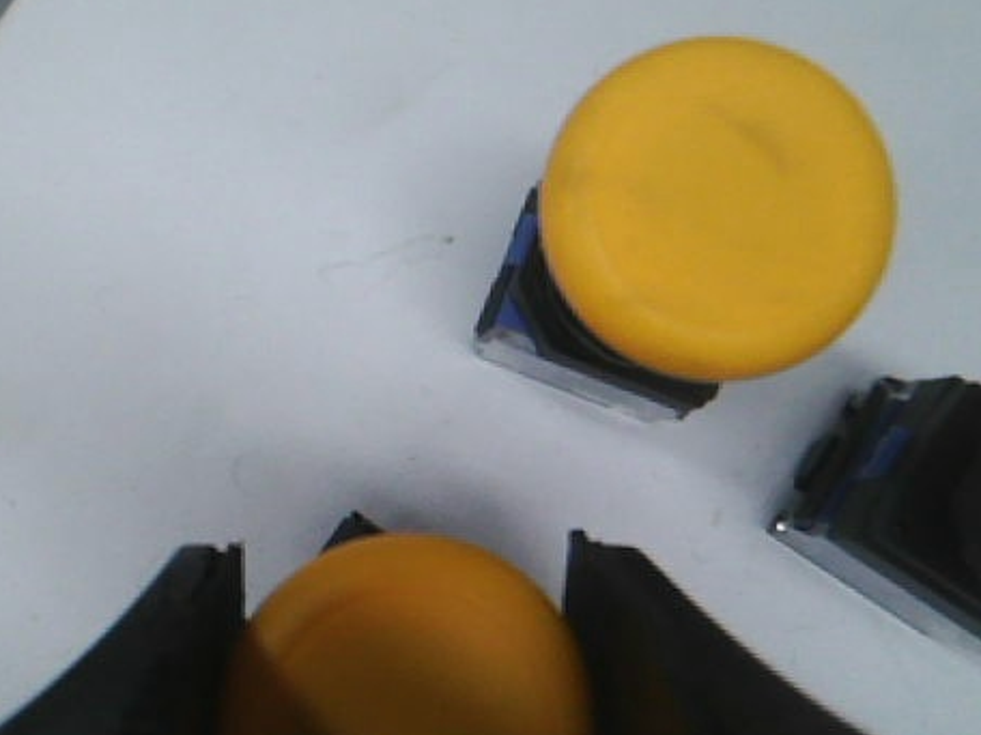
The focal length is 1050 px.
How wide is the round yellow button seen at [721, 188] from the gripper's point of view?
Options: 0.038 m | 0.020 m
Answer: 0.038 m
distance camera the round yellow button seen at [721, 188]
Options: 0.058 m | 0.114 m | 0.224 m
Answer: 0.114 m
